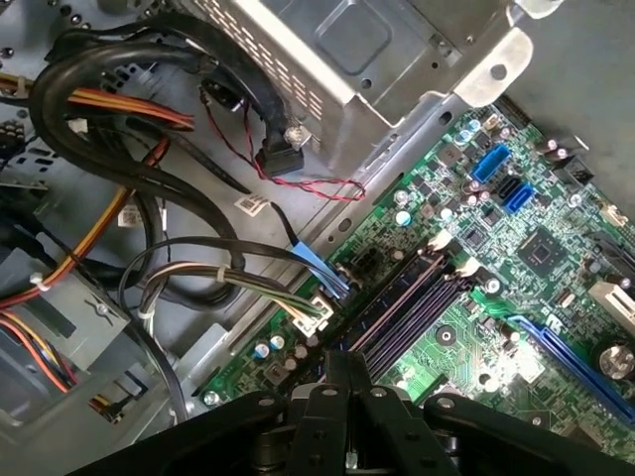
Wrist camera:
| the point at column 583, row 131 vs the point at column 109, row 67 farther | point at column 583, row 131 |
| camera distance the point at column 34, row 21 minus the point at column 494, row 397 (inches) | -3 |
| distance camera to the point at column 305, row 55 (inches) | 3 |
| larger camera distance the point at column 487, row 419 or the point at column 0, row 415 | point at column 0, row 415 |
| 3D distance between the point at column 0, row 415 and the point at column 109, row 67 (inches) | 5 |
